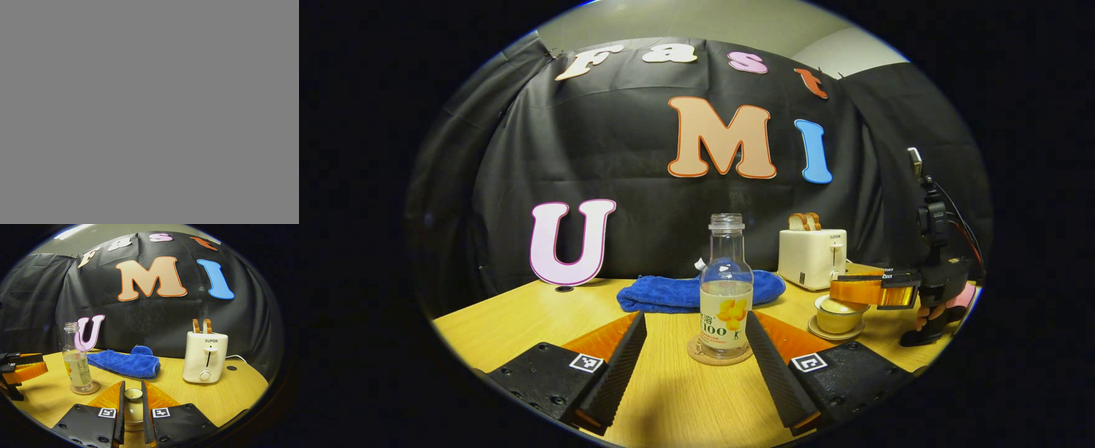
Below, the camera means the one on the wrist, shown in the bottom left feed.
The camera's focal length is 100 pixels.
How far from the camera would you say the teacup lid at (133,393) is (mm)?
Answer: 110 millimeters from the camera.
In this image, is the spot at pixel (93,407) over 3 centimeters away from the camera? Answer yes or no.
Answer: yes
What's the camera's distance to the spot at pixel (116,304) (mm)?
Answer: Roughly 583 millimeters from the viewpoint.
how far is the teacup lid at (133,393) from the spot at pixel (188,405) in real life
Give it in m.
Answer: That's roughly 0.074 meters.
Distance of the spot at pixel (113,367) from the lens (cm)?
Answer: About 33.5 centimeters from the camera.
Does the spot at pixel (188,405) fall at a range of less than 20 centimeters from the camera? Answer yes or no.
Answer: yes
